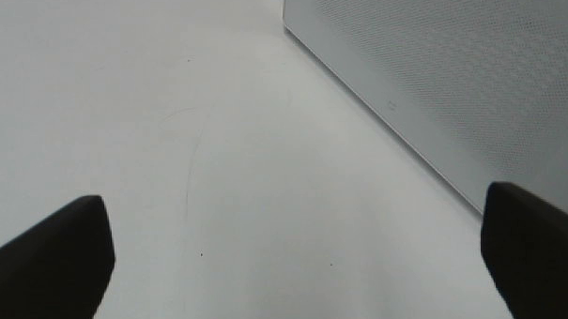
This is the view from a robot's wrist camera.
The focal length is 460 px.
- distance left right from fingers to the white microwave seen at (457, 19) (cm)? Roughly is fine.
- Right 12 cm.
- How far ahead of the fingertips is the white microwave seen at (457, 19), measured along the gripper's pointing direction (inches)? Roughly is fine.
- Approx. 9 in.
